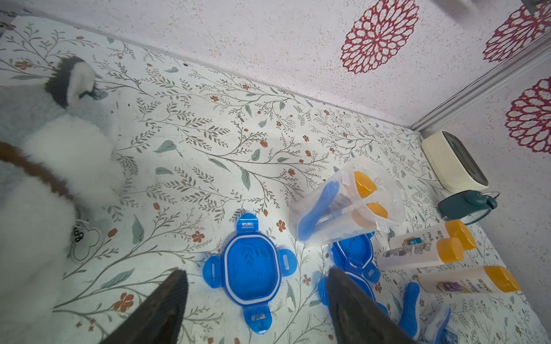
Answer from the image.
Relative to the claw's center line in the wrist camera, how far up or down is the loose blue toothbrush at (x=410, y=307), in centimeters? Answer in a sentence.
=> The up/down move of the end effector in its own frame that lines it up with the loose blue toothbrush at (x=410, y=307) is 25 centimeters down.
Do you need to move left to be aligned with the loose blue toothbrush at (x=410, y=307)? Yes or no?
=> no
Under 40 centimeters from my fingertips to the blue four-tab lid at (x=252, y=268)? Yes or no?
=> yes
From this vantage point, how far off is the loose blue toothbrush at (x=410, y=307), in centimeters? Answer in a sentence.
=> Relative to the camera, the loose blue toothbrush at (x=410, y=307) sits at a depth of 32 centimeters.
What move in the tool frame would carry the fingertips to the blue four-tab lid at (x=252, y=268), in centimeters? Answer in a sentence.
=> It's 1 centimeter left, 13 centimeters down and 11 centimeters forward in the gripper's frame.
